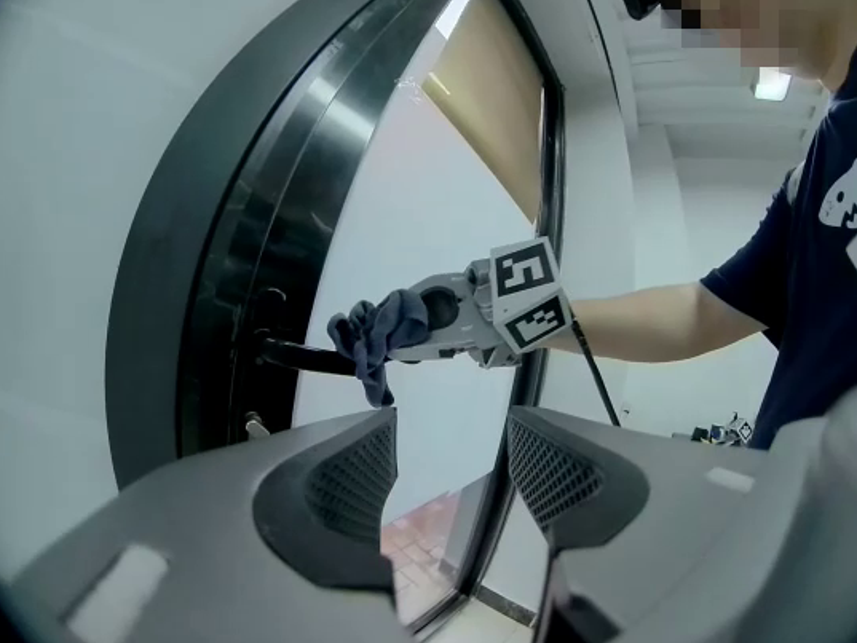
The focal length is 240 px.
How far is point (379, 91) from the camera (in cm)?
28.8
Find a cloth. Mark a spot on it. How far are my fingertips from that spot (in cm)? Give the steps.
Where the fingertips would meet: at (463, 409), depth: about 11.0 cm
Cloth: at (372, 329), depth: about 21.7 cm
Forward = object depth - fingertip depth = 21.7 - 11.0 = 10.7 cm
Right of the fingertips: about -7.7 cm
Down from the fingertips: about -2.5 cm
Total distance = sqrt(forward^2 + right^2 + down^2) = sqrt(10.7^2 + (-7.7)^2 + (-2.5)^2) = 13.4 cm
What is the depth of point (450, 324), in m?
0.237
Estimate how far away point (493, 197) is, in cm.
56.6
